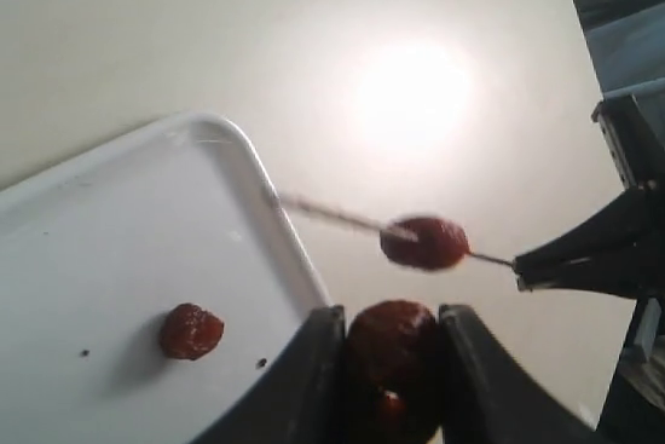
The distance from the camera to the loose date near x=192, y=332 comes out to 25.4 centimeters.
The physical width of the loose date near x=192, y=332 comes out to 2.4 centimeters.
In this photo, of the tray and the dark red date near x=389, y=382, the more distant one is the tray.
